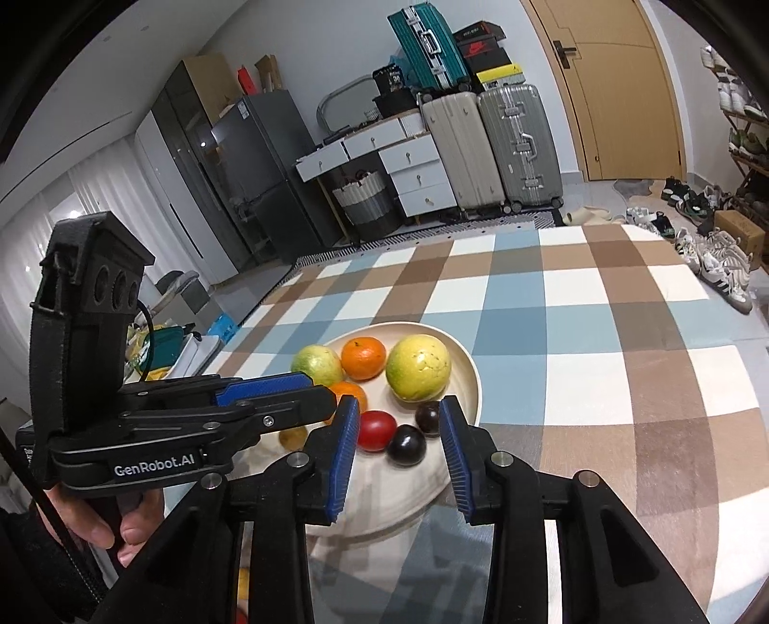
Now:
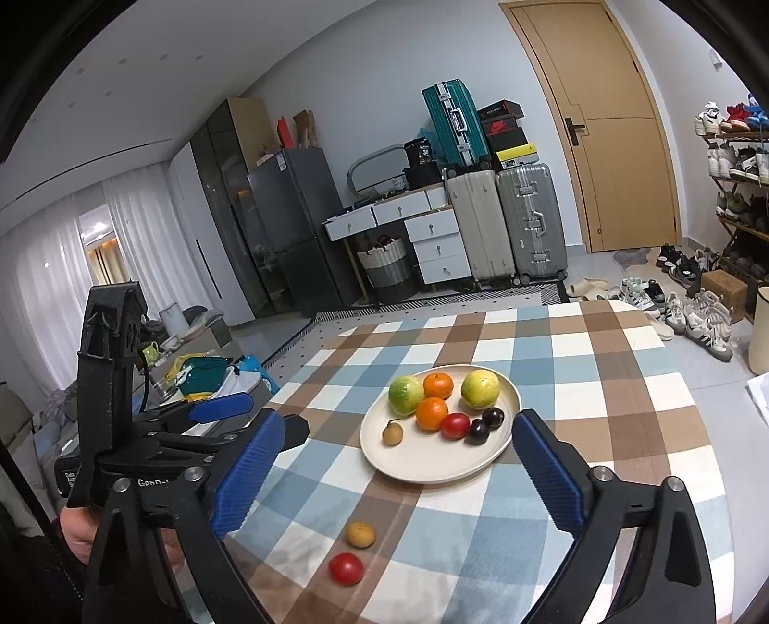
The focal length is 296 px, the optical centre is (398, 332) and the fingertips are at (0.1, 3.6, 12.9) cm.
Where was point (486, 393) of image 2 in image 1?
[422, 379]
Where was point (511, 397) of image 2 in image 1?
[467, 375]
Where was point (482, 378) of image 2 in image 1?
[414, 352]
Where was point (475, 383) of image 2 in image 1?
[402, 362]
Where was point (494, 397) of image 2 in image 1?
[438, 383]
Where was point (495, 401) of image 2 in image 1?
[445, 386]
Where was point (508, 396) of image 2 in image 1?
[463, 373]
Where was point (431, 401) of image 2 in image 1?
[340, 387]
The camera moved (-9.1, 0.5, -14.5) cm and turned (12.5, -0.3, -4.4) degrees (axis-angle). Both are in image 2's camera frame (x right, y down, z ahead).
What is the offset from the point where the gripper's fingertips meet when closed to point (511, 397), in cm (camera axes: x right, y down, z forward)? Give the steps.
Match in image 1: (467, 375)
Lens distortion: small
Corrected for the turn = (467, 375) rotated by (-12.5, 0.3, 4.4) degrees = (467, 450)
Parallax in y = 450 - 397 = 53 px
Pixels from centre = 450 - 332 = 118 px
Depth = (focal length * move down - pixels from centre * move ahead) / parallax = (296 * 0.5 - 118 * (-14.5)) / 53 = (148 - (-1711)) / 53 = 1859 / 53 = 35.1 cm
Right of the camera: about 14.4 cm
Down from the camera: about 8.4 cm
Offset = (right, down, depth) - fingertips = (14.4, 8.4, 35.1) - (0.1, 3.6, 12.9) = (14.3, 4.8, 22.2) cm
Between the fingers? no
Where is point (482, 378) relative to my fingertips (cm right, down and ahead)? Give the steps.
Match in image 1: (414, 352)
Lens distortion: small
Corrected for the turn = (414, 352) rotated by (-12.5, 0.3, 4.4) degrees = (412, 420)
Parallax in x = 412 - 482 = -70 px
Pixels from centre = 412 - 398 = 14 px
Depth = (focal length * move right - pixels from centre * move ahead) / parallax = (296 * (-9.1) - 14 * (-14.5)) / (-70) = (-2693.6 - (-203)) / (-70) = -2490.6 / (-70) = 35.6 cm
Right of the camera: about 10.5 cm
Down from the camera: about 5.8 cm
Offset = (right, down, depth) - fingertips = (10.5, 5.8, 35.6) - (0.1, 3.6, 12.9) = (10.4, 2.2, 22.7) cm
Between the fingers? no
